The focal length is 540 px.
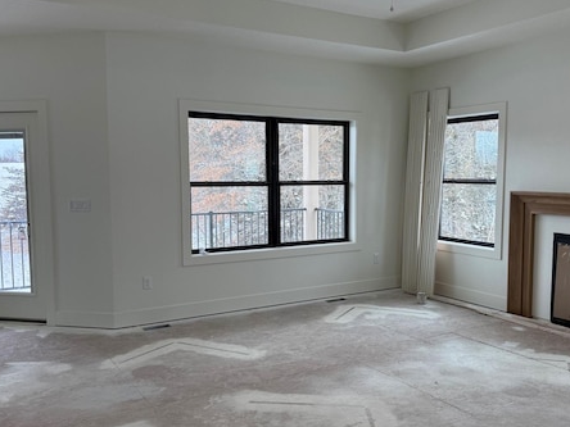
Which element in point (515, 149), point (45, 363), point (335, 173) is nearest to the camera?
point (45, 363)

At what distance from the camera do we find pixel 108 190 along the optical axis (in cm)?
512

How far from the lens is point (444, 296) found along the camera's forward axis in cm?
626

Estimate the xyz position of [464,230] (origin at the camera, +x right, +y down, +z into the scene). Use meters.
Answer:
(2.07, 0.19, 6.17)

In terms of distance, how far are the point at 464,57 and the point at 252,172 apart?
2.67 metres

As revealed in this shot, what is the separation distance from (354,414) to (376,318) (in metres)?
2.23

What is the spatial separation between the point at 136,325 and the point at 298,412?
245 centimetres

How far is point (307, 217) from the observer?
6300mm

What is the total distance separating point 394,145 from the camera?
6.67m

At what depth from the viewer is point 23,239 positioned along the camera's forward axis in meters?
5.41

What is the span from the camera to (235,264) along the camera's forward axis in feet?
18.8

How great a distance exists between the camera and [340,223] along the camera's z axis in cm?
655

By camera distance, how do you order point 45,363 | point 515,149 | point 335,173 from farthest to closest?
1. point 335,173
2. point 515,149
3. point 45,363

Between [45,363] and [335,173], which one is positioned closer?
[45,363]

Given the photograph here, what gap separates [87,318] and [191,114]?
7.22 ft

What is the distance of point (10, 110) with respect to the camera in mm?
5245

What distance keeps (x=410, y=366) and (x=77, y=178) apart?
341 centimetres

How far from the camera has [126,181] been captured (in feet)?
17.0

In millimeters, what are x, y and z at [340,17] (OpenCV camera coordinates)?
(555, -1935, 5383)

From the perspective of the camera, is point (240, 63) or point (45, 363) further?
point (240, 63)

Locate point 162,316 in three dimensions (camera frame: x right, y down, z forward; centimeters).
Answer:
(-119, 101, 539)

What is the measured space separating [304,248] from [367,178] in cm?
118

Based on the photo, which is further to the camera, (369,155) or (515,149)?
(369,155)
